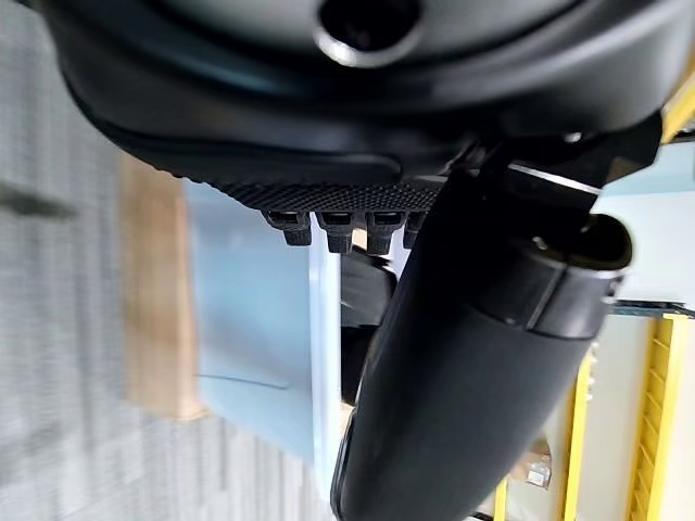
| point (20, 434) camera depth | 0.47 metres |
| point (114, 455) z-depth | 0.59 metres |
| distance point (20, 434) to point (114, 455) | 0.16 metres |
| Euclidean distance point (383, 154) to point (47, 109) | 0.68 metres |
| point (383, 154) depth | 0.06 metres |
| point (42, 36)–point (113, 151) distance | 0.18 metres |
